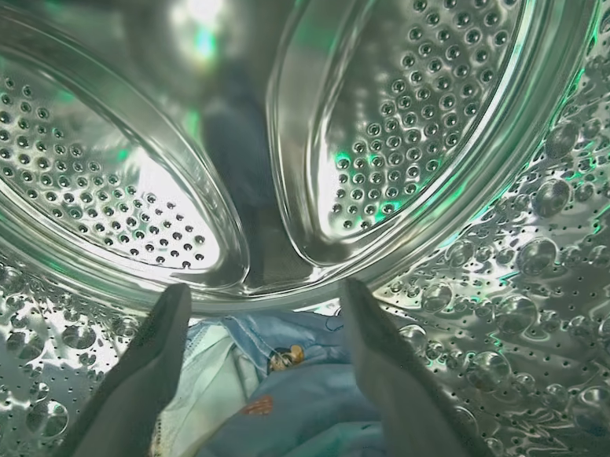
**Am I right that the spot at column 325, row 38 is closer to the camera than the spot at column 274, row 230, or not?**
yes

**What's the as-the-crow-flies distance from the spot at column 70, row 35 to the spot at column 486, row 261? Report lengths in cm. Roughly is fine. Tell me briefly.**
About 28 centimeters.

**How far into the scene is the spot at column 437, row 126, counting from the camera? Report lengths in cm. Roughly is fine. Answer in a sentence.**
The camera is 27 centimeters from the spot at column 437, row 126.

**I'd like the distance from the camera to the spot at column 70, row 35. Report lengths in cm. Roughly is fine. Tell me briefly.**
Estimated at 21 centimeters.

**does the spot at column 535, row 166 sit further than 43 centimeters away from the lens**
no

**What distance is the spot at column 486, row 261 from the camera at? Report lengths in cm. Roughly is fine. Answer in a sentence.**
I'd say 25 centimeters.

